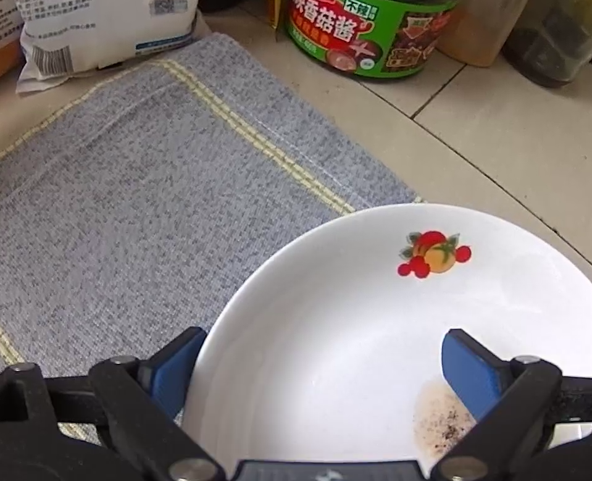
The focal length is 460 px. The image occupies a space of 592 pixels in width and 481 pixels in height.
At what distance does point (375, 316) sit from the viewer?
6.61 inches

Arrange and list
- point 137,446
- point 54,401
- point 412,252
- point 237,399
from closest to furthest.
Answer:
point 137,446, point 54,401, point 237,399, point 412,252

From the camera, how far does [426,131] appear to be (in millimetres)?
243

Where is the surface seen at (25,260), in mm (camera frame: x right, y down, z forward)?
(-112, 9, 167)

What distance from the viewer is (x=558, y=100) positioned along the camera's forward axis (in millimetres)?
285

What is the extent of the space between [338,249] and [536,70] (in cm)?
23.2

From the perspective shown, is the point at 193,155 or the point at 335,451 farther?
the point at 193,155

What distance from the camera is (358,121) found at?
0.770 feet

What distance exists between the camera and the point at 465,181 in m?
0.229

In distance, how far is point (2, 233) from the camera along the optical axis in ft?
0.559

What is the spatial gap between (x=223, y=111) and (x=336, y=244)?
99 millimetres

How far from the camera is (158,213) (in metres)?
0.188

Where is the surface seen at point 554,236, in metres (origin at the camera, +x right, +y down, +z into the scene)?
(0.140, -0.002, 0.223)

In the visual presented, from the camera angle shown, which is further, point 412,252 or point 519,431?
point 412,252

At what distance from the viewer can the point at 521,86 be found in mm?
282

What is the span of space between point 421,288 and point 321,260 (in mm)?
44

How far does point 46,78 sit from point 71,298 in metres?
0.128

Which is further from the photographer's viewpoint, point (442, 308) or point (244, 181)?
point (244, 181)

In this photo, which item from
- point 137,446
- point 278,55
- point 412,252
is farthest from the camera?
point 278,55

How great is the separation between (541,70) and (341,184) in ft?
0.632

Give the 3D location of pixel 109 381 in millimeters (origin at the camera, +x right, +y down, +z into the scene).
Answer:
(-40, 30, 89)

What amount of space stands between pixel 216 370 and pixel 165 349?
0.018m

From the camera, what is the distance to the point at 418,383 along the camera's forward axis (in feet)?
0.531
